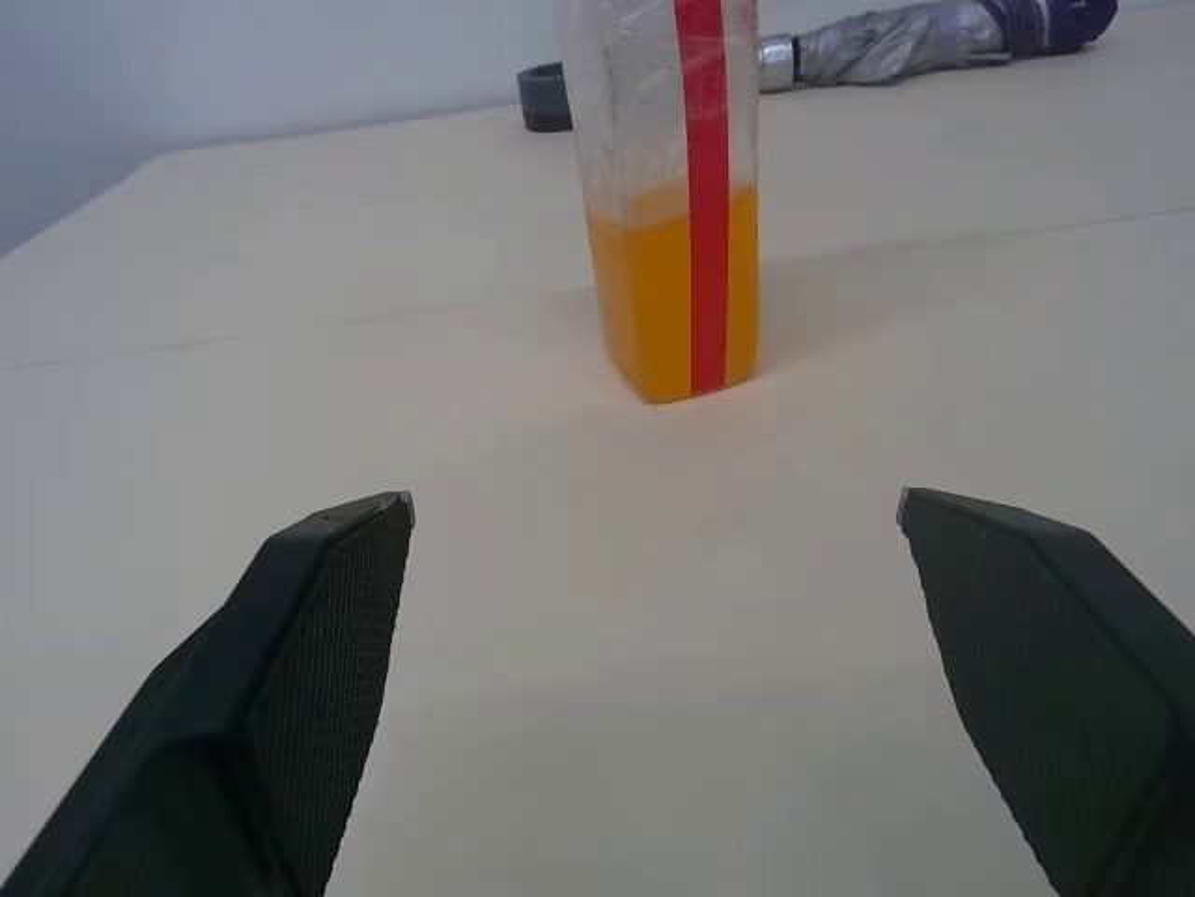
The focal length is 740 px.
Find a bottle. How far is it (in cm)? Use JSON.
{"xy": [667, 197], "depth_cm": 19.7}
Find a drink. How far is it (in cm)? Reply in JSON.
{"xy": [676, 288], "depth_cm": 21.3}
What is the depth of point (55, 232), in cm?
50.2
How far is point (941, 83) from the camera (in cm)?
49.9
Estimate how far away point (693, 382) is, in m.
0.235
